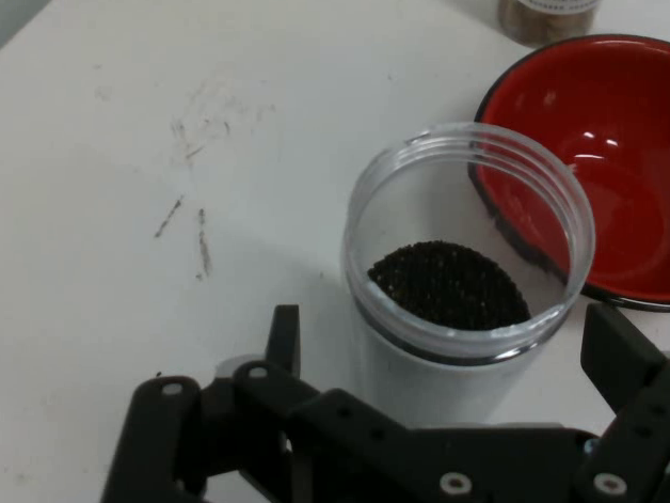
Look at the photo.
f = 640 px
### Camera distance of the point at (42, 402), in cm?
32.4 cm

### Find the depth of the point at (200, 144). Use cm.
39.0 cm

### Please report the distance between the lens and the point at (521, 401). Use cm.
31.3 cm

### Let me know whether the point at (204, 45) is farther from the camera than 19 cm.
Yes

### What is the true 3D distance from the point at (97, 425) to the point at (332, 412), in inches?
9.4 in

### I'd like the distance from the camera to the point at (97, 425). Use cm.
31.7 cm

